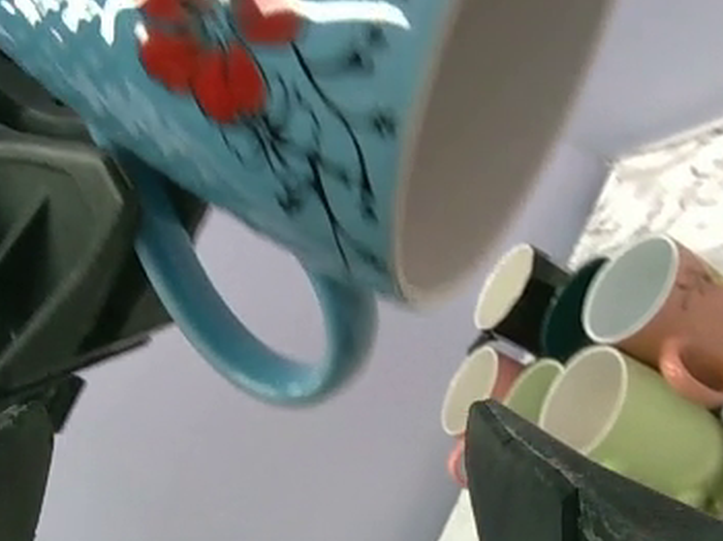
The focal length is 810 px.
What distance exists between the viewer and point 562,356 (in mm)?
649

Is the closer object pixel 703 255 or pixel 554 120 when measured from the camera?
pixel 554 120

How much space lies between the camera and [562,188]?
957mm

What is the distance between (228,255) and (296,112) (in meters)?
0.777

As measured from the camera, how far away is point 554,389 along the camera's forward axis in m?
0.570

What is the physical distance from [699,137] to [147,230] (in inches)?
28.59

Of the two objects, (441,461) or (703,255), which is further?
(441,461)

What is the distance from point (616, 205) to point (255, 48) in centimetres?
82.0

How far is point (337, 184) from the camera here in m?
0.094

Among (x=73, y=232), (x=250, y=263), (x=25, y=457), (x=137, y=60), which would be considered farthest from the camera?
(x=250, y=263)

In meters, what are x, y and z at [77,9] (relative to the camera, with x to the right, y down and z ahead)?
(-0.039, -0.036, 0.110)

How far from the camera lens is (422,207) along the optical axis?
12.1 cm

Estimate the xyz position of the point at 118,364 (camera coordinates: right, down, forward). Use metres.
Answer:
(-0.253, 0.098, 0.821)

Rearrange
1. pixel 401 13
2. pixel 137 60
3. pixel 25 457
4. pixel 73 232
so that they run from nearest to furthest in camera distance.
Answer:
pixel 401 13
pixel 137 60
pixel 25 457
pixel 73 232

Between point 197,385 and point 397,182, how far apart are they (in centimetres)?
78.2

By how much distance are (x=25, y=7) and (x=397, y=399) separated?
0.799m

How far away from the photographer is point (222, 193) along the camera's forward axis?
112mm

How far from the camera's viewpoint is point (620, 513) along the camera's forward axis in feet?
0.296

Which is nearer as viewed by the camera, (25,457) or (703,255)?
(25,457)

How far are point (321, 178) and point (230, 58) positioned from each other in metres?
0.018

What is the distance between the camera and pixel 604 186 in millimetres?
911

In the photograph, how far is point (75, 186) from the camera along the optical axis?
0.164m

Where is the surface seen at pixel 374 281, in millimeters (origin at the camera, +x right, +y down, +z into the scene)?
(2, 2, 106)
